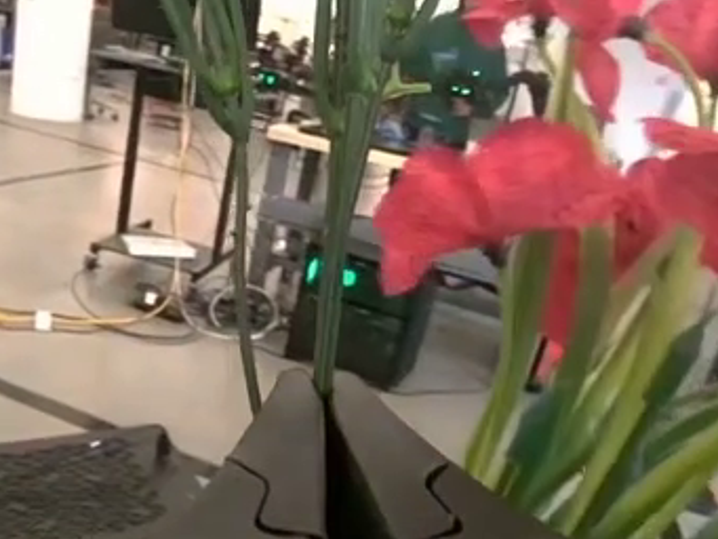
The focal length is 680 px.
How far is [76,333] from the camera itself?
265.4cm

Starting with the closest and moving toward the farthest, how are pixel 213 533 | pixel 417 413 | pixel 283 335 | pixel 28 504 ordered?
pixel 213 533, pixel 28 504, pixel 417 413, pixel 283 335

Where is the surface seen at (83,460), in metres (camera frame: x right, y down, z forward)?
(-0.398, 0.275, 0.926)

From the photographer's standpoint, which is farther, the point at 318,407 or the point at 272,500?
the point at 318,407

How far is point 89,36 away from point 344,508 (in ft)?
18.504

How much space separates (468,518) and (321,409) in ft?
0.099

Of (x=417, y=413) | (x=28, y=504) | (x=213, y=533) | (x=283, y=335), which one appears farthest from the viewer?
(x=283, y=335)

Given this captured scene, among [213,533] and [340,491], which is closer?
[213,533]

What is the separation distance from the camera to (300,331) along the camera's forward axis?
3026mm

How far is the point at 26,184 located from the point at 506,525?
4.831 meters

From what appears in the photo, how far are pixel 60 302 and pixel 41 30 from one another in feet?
9.562

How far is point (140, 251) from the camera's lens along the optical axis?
337.5 cm

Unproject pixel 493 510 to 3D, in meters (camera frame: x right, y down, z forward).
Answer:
(0.012, 0.023, 0.066)

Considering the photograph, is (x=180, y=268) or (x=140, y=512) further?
(x=180, y=268)

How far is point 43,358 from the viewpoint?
240.5 centimetres

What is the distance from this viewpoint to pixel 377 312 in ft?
9.603

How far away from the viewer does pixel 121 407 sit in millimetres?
2263

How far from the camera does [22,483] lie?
840mm

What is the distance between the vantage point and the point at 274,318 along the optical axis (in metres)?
3.302

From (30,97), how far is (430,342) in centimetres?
370.0

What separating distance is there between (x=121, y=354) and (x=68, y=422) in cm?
53.7

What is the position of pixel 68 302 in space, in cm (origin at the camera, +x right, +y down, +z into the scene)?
(-130.8, 14.6, 289.9)

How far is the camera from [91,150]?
525.8 centimetres
